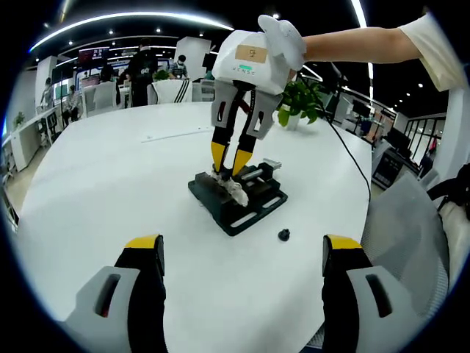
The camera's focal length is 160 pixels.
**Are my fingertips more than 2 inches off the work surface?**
yep

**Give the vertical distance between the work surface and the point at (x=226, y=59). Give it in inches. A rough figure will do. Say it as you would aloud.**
eight inches

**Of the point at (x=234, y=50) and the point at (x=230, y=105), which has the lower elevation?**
the point at (x=230, y=105)

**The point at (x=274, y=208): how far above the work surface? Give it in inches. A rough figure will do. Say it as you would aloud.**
zero inches

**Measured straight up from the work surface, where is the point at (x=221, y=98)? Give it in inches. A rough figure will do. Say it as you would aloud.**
seven inches

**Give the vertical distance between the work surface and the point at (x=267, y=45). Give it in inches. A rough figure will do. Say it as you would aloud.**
nine inches

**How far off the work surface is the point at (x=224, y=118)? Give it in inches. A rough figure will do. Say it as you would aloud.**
six inches

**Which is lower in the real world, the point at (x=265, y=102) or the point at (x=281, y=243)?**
the point at (x=281, y=243)

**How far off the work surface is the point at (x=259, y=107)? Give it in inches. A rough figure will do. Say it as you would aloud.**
seven inches

